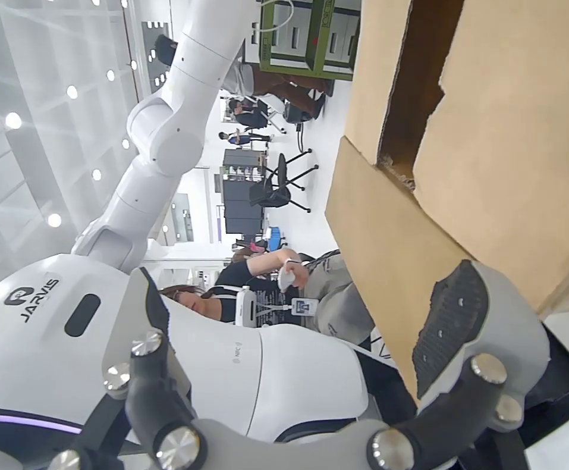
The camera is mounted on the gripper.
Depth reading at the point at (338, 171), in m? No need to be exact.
0.37 metres
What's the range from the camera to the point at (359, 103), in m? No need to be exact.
0.31 metres
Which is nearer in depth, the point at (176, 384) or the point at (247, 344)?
The point at (176, 384)
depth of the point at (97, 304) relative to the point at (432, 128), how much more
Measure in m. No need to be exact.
0.22 metres
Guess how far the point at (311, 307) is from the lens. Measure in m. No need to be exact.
1.14 metres
